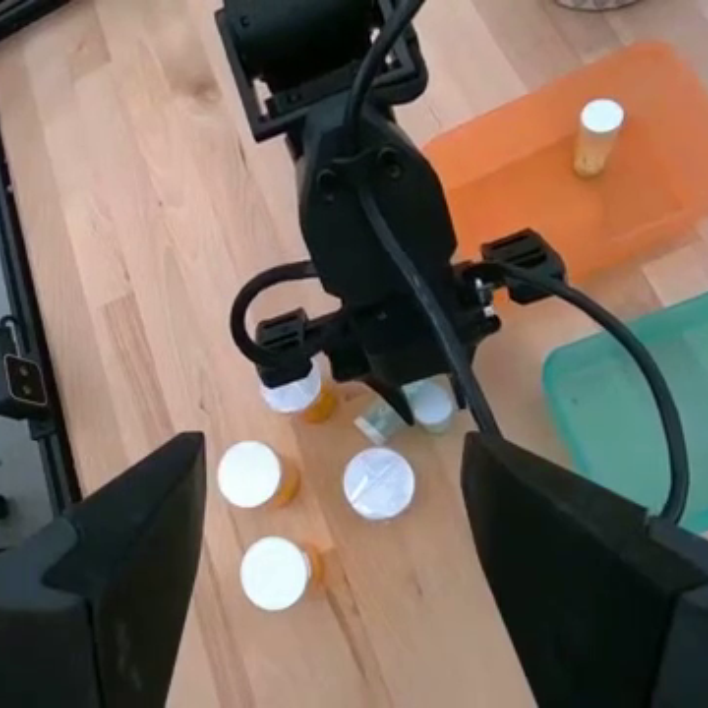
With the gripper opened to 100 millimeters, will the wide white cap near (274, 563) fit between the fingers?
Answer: yes
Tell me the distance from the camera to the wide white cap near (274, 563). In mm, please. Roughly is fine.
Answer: 414
